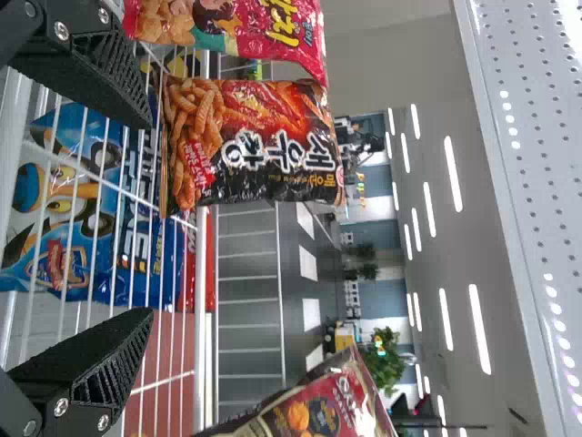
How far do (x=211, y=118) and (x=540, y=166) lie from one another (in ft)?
1.147

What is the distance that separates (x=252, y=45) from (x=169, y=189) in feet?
0.582

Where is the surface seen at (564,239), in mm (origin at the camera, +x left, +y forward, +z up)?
(-269, 354, -24)

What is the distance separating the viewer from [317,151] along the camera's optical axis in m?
0.411

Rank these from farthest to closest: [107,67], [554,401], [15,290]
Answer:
1. [15,290]
2. [554,401]
3. [107,67]

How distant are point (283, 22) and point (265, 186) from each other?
0.187 meters

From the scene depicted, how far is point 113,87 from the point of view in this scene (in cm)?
12.0

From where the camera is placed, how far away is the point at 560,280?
0.346 m

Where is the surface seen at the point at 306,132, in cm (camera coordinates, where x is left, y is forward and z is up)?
(-1.4, 41.0, 9.6)

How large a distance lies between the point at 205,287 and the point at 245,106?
217 mm

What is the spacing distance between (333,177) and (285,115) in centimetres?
8.8

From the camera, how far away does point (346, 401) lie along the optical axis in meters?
0.362

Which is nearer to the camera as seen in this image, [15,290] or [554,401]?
[554,401]

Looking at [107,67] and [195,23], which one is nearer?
[107,67]

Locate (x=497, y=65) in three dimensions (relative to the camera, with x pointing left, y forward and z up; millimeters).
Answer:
(-236, 413, 176)

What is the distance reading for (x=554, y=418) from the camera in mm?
321

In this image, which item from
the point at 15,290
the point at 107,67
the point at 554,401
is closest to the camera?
the point at 107,67

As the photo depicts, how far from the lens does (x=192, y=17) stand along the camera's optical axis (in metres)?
0.354

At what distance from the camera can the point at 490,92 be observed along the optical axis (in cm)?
40.7

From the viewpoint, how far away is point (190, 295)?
433mm

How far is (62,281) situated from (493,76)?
0.527 m

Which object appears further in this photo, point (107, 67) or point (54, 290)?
point (54, 290)

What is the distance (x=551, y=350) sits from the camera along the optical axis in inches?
13.15
